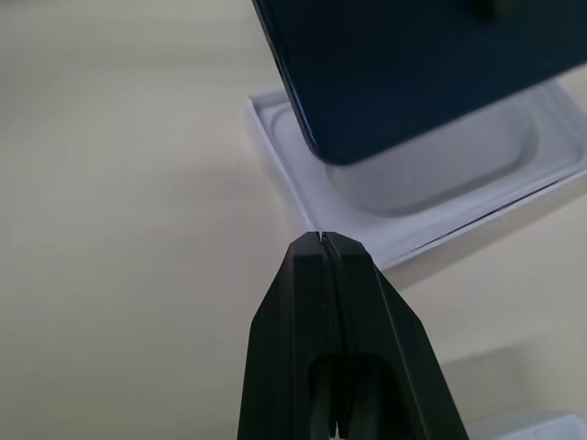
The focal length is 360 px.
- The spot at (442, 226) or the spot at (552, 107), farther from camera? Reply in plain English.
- The farther one is the spot at (552, 107).
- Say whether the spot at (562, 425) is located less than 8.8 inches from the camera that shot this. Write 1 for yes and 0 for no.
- 1
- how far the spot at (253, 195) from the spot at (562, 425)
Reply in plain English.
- About 5.8 inches.
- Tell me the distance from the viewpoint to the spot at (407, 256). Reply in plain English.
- Somewhere near 6.3 inches.
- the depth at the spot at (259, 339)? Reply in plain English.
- About 2.5 inches from the camera.
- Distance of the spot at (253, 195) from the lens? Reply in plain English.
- 6.4 inches.
